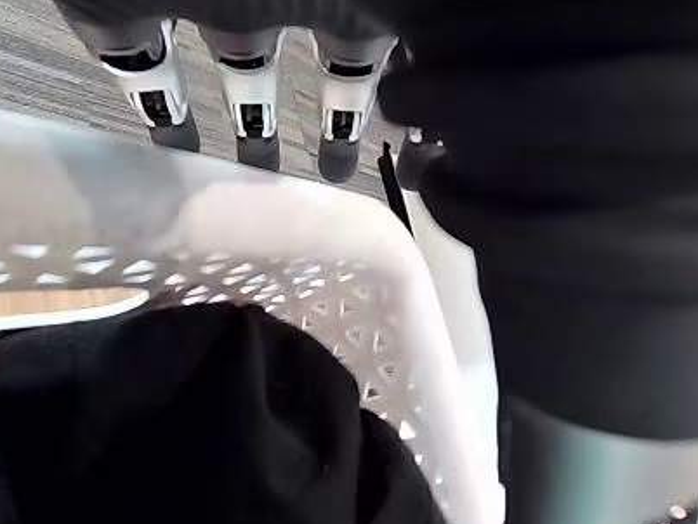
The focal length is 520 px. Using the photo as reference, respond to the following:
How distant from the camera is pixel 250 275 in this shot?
105 millimetres

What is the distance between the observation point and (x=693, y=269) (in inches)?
2.06

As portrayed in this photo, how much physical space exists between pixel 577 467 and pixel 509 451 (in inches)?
0.42

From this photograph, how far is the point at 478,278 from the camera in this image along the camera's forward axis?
0.227 feet

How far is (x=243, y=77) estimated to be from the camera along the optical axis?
5.77 inches

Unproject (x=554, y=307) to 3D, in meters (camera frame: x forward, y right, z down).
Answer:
(0.060, 0.023, 0.005)

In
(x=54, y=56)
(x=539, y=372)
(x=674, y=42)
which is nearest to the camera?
(x=674, y=42)

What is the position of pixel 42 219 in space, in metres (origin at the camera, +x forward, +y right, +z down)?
(0.071, -0.044, -0.006)

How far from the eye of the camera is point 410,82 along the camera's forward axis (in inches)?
2.47

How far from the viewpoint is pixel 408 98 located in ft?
0.210

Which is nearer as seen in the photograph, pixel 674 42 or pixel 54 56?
pixel 674 42

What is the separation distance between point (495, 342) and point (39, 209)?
0.066 meters

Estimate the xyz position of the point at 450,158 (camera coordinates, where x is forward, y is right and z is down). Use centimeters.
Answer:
(6.5, 1.2, -1.2)

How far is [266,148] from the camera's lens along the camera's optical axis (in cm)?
18.6

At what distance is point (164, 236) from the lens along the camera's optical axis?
83 millimetres

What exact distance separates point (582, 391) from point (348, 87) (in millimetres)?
102

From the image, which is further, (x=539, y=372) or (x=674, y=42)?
(x=539, y=372)

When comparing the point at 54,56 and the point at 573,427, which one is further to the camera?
the point at 54,56

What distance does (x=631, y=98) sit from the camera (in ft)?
0.155

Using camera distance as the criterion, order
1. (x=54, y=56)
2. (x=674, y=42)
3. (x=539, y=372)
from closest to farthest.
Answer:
(x=674, y=42)
(x=539, y=372)
(x=54, y=56)
